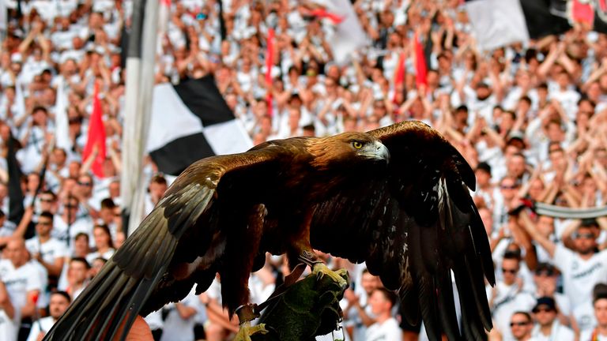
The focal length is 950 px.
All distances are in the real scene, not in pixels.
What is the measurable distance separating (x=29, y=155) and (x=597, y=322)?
24.6 feet

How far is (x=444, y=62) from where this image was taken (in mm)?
11812

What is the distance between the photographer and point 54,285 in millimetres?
8406

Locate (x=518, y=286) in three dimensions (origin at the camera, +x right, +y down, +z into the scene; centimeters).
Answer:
(161, 87, 712)

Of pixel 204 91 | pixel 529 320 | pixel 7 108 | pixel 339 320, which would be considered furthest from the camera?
pixel 7 108

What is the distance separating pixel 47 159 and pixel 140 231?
701cm

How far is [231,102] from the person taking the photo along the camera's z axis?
37.4 feet

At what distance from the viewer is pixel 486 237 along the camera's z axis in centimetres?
482

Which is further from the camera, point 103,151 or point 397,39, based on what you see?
point 397,39

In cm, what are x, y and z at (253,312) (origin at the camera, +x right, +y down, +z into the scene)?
(-22, 62, 411)

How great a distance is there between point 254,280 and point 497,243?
202 cm

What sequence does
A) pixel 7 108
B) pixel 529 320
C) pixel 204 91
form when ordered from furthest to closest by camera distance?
pixel 7 108
pixel 204 91
pixel 529 320

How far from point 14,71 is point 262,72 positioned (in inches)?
139

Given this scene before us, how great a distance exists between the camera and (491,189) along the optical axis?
28.3 feet

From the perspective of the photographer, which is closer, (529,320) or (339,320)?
(339,320)

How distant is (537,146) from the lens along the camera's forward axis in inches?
373

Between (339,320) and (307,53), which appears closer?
(339,320)

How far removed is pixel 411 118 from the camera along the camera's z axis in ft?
36.2

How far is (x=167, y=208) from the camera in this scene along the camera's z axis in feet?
12.2

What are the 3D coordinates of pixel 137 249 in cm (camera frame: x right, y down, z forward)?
(-63, 30, 363)

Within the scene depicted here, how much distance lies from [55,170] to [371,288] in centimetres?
498

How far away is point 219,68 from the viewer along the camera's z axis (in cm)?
1329

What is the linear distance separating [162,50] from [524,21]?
5.47 meters
